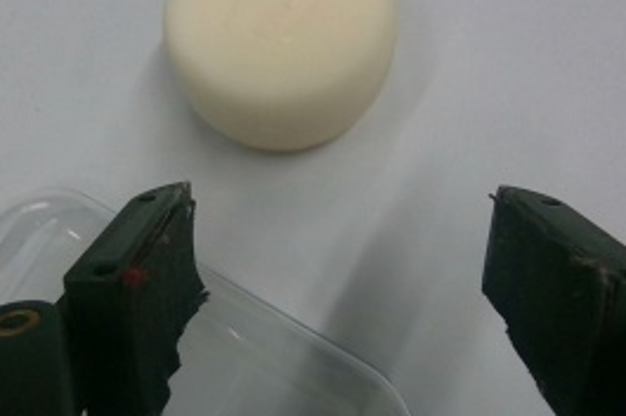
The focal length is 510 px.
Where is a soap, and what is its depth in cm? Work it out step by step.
Location: (279, 10)
Opposite edges: (164, 36), (395, 36)
Apparent size = 395 − 164 = 231 px
Physical size ≈ 6.2 cm
Distance from the camera = focal length × physical size / apparent size = 510 × 6.2 / 231 = 13.7 cm
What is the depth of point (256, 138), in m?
0.145
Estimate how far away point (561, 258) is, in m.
0.078
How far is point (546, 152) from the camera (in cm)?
15.5
